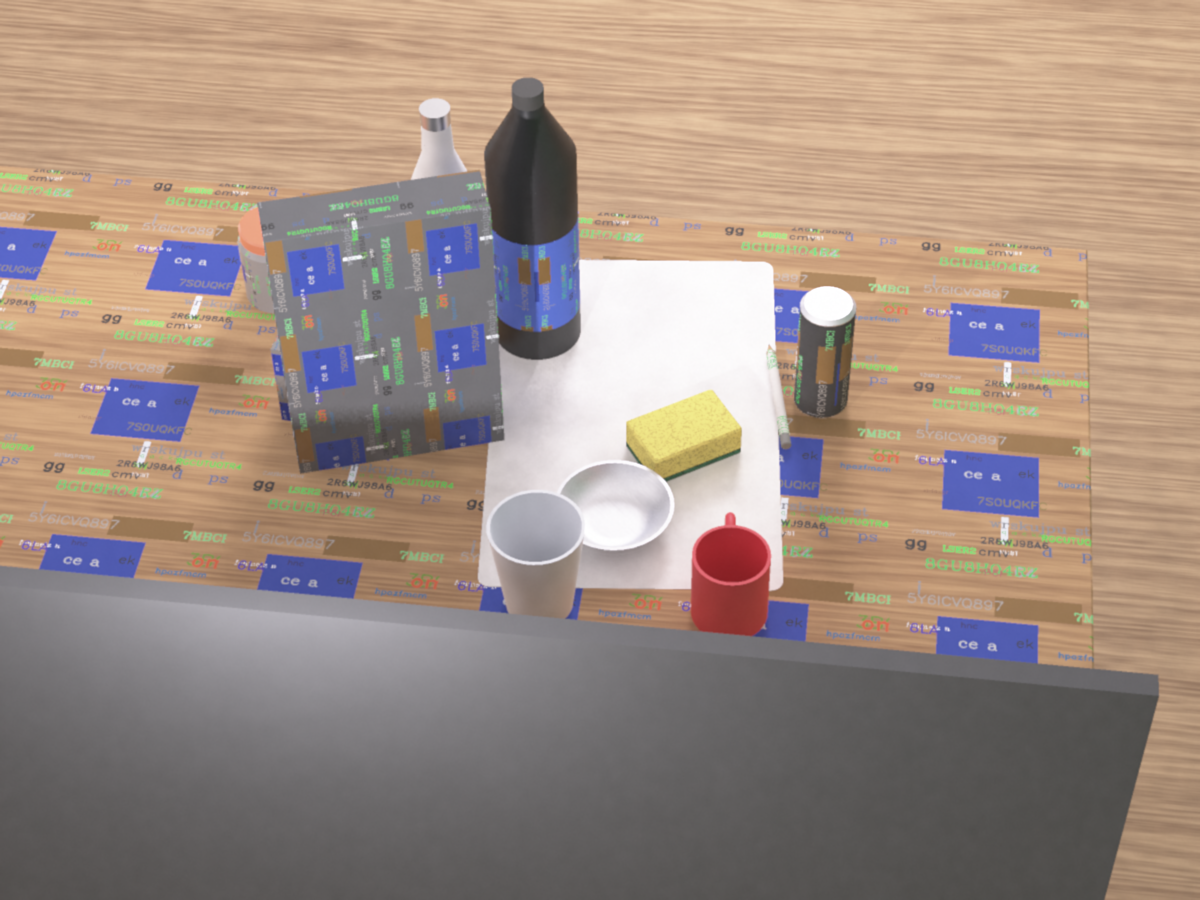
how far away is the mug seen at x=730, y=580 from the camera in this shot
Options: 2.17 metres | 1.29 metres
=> 2.17 metres
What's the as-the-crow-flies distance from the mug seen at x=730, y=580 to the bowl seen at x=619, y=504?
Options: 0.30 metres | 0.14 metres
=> 0.14 metres
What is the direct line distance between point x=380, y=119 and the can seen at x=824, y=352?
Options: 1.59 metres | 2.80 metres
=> 1.59 metres
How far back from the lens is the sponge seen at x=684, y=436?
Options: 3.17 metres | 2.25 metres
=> 2.25 metres
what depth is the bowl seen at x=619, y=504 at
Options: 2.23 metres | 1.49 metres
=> 2.23 metres
